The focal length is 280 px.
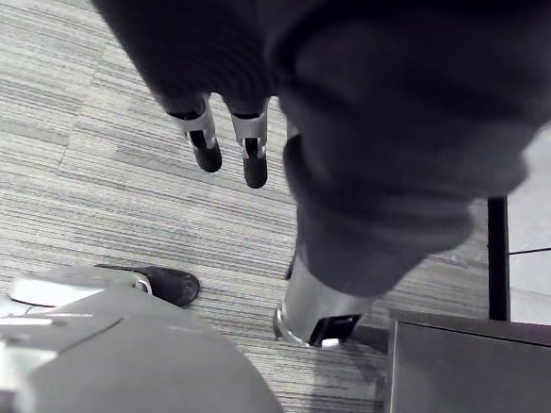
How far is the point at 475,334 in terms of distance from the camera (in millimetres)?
300

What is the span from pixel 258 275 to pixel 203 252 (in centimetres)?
11.9

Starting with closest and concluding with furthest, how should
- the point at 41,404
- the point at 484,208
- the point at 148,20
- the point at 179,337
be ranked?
the point at 148,20
the point at 41,404
the point at 179,337
the point at 484,208

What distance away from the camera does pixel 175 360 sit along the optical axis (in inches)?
5.58

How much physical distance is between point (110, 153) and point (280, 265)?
39.0 centimetres

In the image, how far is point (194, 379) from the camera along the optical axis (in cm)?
13.3

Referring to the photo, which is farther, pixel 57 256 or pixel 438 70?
pixel 57 256

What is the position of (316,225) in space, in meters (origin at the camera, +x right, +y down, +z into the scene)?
(0.011, 0.005, 0.075)

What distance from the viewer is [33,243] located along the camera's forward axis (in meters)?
0.507

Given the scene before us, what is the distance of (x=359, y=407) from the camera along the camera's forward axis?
56.6 centimetres

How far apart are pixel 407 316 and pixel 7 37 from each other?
864 mm

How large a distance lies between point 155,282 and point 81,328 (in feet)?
1.215

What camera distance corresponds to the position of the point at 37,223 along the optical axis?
0.514 m

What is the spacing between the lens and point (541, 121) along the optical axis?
46mm

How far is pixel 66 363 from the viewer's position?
123 mm

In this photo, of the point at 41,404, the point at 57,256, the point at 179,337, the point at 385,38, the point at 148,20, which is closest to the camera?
the point at 385,38

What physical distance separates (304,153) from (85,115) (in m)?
0.637

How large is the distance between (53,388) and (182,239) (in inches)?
18.03

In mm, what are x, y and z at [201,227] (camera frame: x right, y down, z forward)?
(-145, 42, 568)

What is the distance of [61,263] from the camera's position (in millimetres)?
510

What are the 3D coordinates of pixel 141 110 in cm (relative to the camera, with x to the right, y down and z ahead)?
(-26.3, -18.9, 58.6)

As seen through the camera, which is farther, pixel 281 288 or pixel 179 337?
pixel 281 288

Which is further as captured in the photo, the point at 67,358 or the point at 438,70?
the point at 67,358
